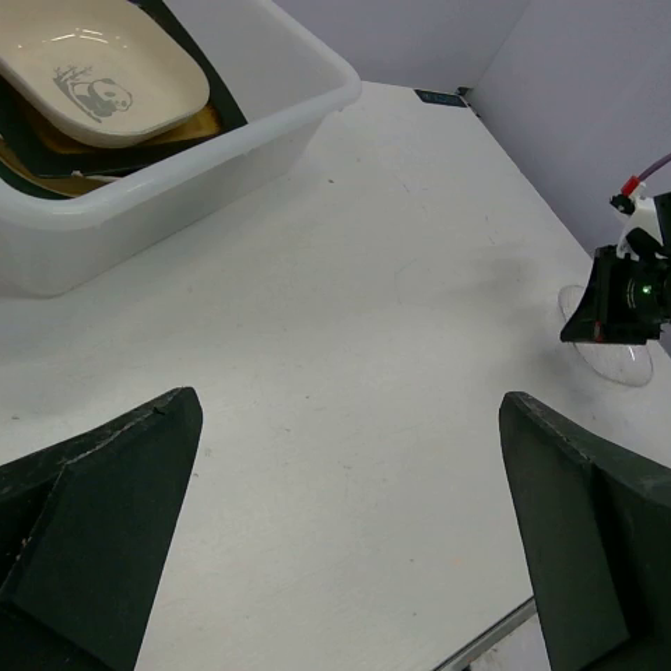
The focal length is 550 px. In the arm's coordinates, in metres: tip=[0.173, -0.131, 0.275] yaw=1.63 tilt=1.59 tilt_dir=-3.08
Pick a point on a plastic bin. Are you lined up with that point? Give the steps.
Plastic bin: pixel (44, 245)
Going straight down, the gripper lands at: (169, 619)
Offset right in the image ≈ -0.136 m
Offset up in the image ≈ 0.180 m
Image right, in the arm's axes = (cos(yaw), sin(yaw)) = (cos(1.63), sin(1.63)) = (-0.059, 0.998)
Image up, in the arm's axes = (-sin(yaw), cos(yaw)) = (-0.998, -0.059)
Move = offset right × image right + offset up × image up = -0.136 × (-0.059, 0.998) + 0.180 × (-0.998, -0.059) = (-0.172, -0.146) m
New position = tip + move = (0.173, -0.131) + (-0.172, -0.146) = (0.001, -0.277) m
Distance to move = √((-0.172)² + (-0.146)²) = 0.226 m
Lined up (within 0.02 m)? 0.226 ≥ 0.02, so no
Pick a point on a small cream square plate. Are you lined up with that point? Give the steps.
Small cream square plate: pixel (92, 63)
Going straight down, the gripper lands at: (169, 619)
Offset right in the image ≈ -0.166 m
Offset up in the image ≈ 0.363 m
Image right, in the arm's axes = (cos(yaw), sin(yaw)) = (cos(1.63), sin(1.63)) = (-0.059, 0.998)
Image up, in the arm's axes = (-sin(yaw), cos(yaw)) = (-0.998, -0.059)
Move = offset right × image right + offset up × image up = -0.166 × (-0.059, 0.998) + 0.363 × (-0.998, -0.059) = (-0.352, -0.187) m
New position = tip + move = (0.173, -0.131) + (-0.352, -0.187) = (-0.179, -0.318) m
Distance to move = √((-0.352)² + (-0.187)²) = 0.399 m
Lined up (within 0.02 m)? 0.399 ≥ 0.02, so no
